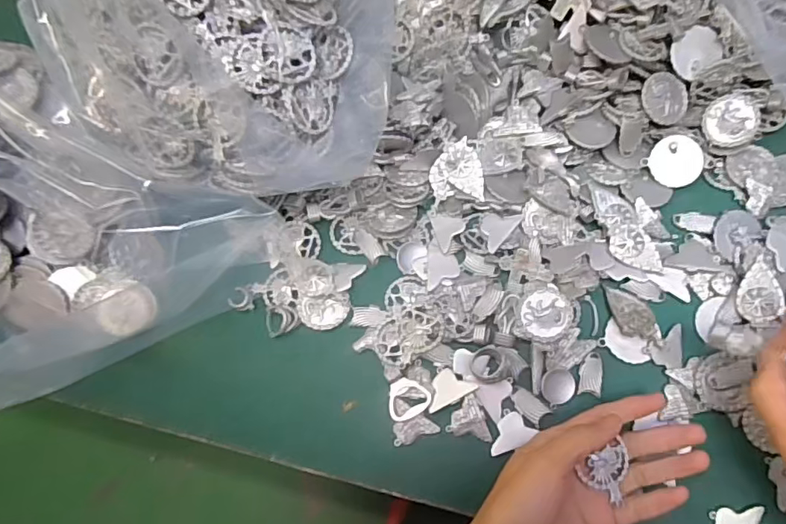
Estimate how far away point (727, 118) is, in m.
0.386
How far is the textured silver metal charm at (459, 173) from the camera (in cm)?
39.1
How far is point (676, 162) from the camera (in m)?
0.391
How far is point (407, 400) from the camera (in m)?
0.362
